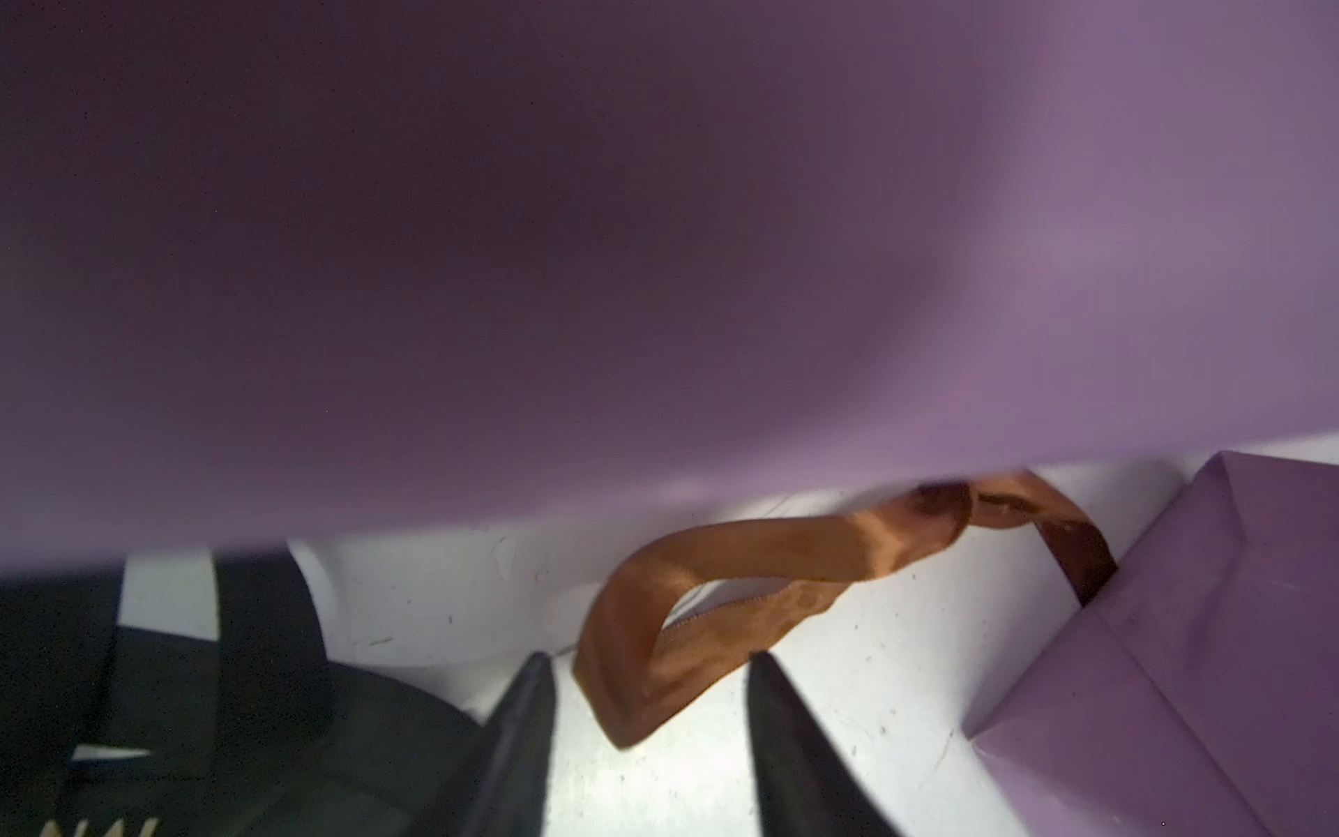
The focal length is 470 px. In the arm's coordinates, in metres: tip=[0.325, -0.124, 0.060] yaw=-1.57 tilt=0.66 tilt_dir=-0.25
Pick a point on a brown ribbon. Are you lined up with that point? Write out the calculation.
Brown ribbon: pixel (726, 557)
Spot straight below the gripper: (632, 625)
Offset right in the image ≈ 0.028 m
Offset up in the image ≈ 0.017 m
Image right, in the arm's axes = (cos(yaw), sin(yaw)) = (cos(-1.57), sin(-1.57)) = (0.001, -1.000)
Image up, in the arm's axes = (-sin(yaw), cos(yaw)) = (1.000, 0.001)
Move = offset right × image right + offset up × image up = 0.028 × (0.001, -1.000) + 0.017 × (1.000, 0.001) = (0.017, -0.028) m
Goal = tip + move = (0.325, -0.124) + (0.017, -0.028) = (0.342, -0.152) m
Length of the move = √(0.017² + (-0.028)²) = 0.033 m
Lined up (within 0.02 m)? 0.033 ≥ 0.02, so no
